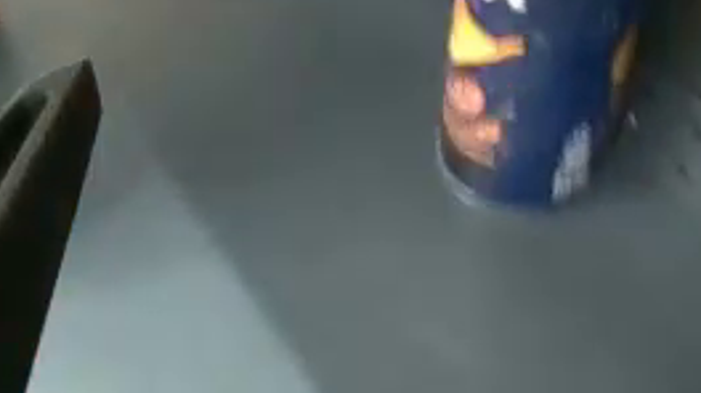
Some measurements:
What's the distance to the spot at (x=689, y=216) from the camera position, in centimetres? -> 34.8
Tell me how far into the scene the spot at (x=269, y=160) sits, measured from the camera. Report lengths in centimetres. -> 37.4
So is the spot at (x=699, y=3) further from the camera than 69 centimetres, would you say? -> No
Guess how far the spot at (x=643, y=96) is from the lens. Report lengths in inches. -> 13.4
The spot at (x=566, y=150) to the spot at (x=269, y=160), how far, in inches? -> 5.0
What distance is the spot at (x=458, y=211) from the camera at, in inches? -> 14.0
